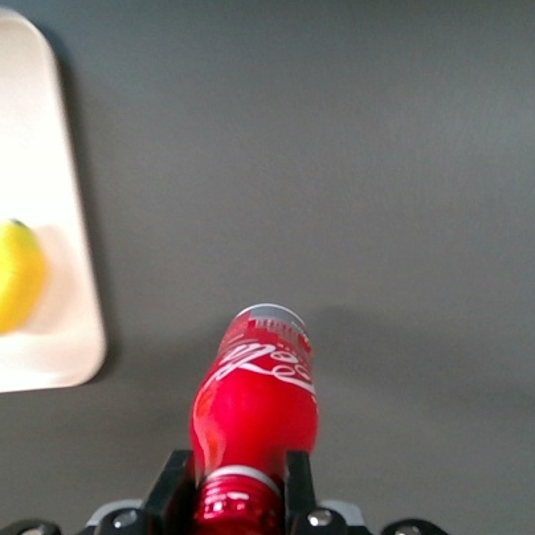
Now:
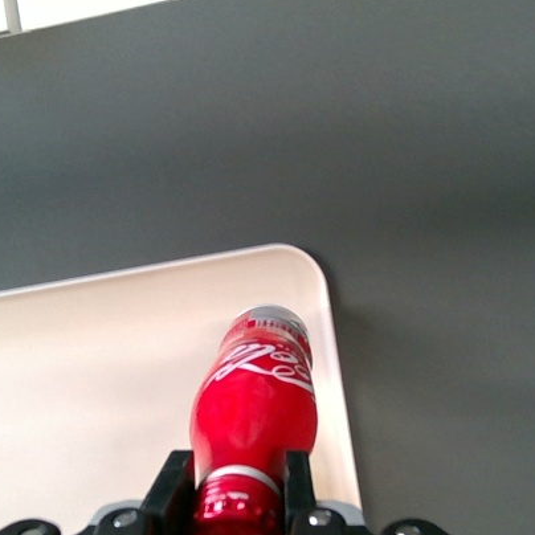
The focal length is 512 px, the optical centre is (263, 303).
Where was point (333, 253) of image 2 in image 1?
[62, 26]
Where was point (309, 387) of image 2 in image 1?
moved
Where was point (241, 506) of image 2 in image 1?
moved
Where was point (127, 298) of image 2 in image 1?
out of view
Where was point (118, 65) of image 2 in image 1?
out of view
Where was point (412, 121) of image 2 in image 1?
out of view
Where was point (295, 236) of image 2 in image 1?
[24, 6]
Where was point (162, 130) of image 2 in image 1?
out of view
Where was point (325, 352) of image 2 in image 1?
[57, 135]
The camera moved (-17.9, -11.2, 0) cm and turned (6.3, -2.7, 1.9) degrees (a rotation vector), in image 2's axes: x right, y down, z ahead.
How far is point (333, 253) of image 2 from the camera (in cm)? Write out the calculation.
Match in image 1: (62, 26)
Lens distortion: small
Without the rotation = (62, 26) rotated by (-6.3, 2.7, -1.9) degrees = (91, 105)
Parallax in x = 91 − 333 = -242 px
Pixels from centre = 91 − 263 = -172 px
Depth = (focal length × move right − pixels from centre × move ahead) ÷ parallax = (512 × (-17.9) − (-172) × 0) ÷ (-242) = (-9164.8 − 0) ÷ (-242) = -9164.8 ÷ (-242) = 37.9 cm
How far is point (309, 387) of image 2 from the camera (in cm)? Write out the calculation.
Match in image 1: it moved, so can't triangulate
Depth by eye ≈ 18.8 cm
